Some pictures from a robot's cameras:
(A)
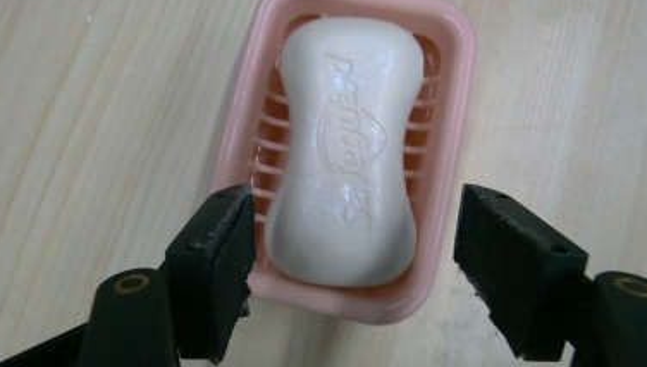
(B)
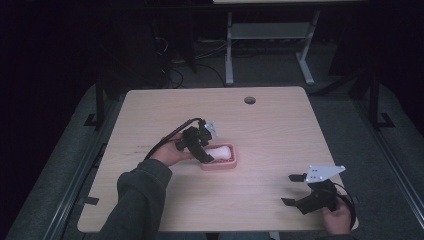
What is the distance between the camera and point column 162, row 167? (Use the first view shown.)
It's 0.168 meters away.
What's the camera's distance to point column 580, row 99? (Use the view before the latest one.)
It's roughly 0.166 meters from the lens.
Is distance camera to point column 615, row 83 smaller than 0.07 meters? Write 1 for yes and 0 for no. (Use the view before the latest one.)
0
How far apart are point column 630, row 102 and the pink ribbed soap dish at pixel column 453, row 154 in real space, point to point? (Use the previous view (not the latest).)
About 0.099 meters, straight-line.
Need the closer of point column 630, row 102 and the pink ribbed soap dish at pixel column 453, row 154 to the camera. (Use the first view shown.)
the pink ribbed soap dish at pixel column 453, row 154
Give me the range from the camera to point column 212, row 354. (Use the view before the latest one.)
Estimated at 0.072 meters.
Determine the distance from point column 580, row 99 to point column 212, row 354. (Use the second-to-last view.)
About 0.180 meters apart.
